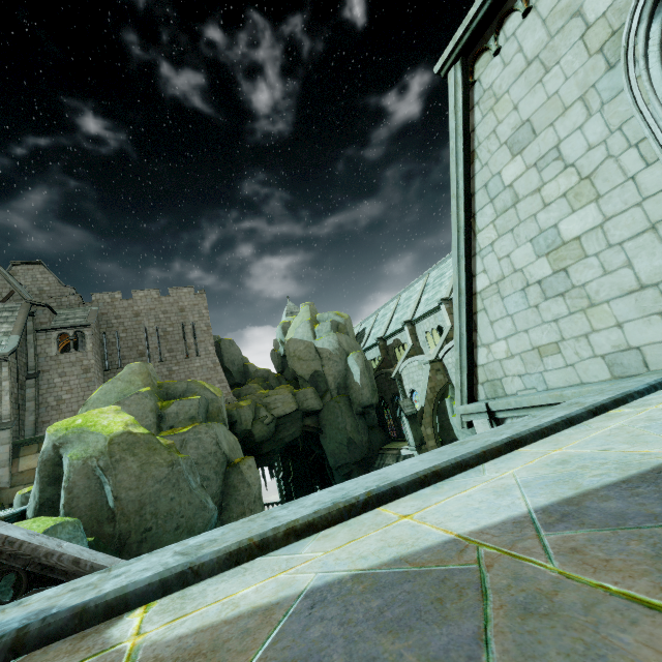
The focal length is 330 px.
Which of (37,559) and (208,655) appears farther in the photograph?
(37,559)

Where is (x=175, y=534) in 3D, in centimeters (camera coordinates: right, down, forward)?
(-521, 680, 1108)

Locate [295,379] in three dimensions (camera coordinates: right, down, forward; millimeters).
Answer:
(-3949, 5322, 36625)

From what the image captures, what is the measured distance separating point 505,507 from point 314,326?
3522 cm

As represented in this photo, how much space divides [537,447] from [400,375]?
30992 mm

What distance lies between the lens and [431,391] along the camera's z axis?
26062mm

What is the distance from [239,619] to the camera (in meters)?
1.12

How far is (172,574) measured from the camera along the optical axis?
1.49 meters

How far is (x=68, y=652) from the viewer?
119cm

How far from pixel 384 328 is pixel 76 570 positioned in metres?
39.6

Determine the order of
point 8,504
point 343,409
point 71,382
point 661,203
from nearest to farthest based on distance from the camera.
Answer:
point 661,203, point 8,504, point 71,382, point 343,409

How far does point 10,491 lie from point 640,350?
28.6 meters

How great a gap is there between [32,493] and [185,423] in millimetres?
8820

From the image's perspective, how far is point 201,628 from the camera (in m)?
1.12

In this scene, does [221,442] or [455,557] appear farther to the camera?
[221,442]

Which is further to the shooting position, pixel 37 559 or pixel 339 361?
pixel 339 361

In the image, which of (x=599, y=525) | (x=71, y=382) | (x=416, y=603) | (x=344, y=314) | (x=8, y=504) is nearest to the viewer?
(x=416, y=603)

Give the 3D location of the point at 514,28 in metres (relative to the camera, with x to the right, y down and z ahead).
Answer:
(2.80, -4.61, 5.04)

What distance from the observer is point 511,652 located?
71 centimetres

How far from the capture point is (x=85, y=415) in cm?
1236

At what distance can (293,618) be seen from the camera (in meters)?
1.04

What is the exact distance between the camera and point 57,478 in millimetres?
10758

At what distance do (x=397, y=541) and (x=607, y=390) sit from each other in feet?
11.0
